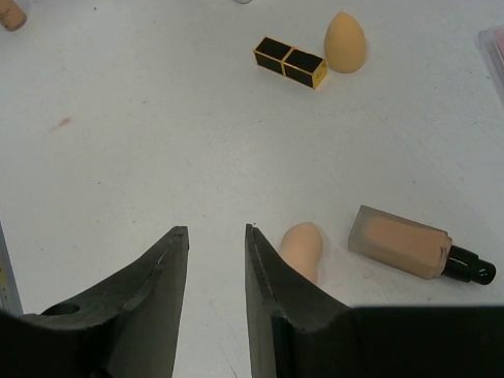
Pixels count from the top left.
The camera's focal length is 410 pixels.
How should the gripper move laterally to line up with the black cap @ (x=465, y=268): to the right or to the left?
right
Hey, if I nudge the gripper 120 mm forward, are the fingertips going to end up past the black cap @ (x=465, y=268)? (Y/N)
Y
